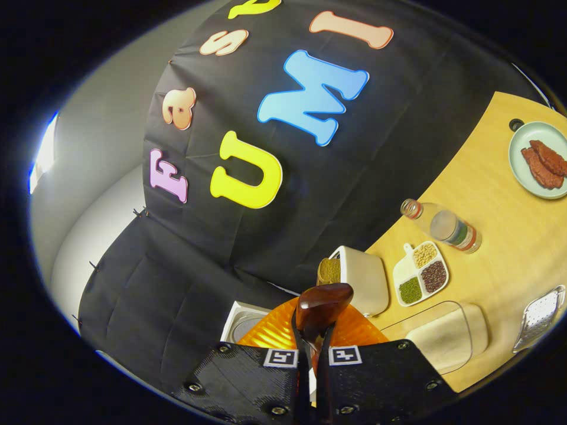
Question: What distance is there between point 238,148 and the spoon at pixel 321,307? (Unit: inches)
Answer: 28.8 in

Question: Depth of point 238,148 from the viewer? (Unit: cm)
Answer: 70.0 cm

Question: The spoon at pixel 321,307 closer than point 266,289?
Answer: Yes

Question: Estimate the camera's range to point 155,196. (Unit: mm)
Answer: 914 mm

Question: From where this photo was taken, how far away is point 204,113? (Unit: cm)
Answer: 65.5 cm

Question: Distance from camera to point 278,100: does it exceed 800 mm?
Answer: No

